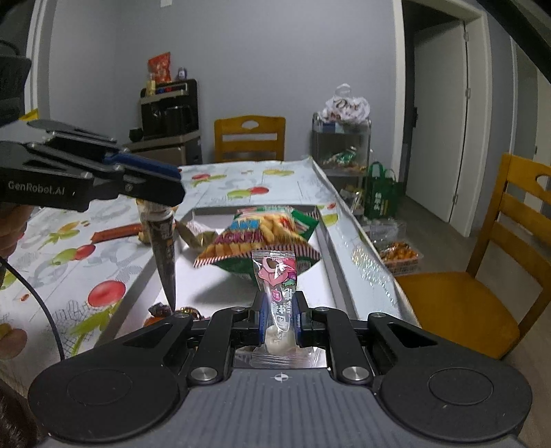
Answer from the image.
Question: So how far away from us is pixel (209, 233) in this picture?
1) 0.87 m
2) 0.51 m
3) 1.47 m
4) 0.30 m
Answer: 4

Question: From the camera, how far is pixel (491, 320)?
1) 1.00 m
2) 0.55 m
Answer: 2

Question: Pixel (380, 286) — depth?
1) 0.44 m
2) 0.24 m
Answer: 2

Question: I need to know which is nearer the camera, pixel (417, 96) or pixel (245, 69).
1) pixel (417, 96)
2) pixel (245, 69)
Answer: 2

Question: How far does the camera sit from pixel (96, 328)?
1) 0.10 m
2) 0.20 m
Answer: 2

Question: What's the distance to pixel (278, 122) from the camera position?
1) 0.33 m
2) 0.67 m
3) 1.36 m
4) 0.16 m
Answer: 3

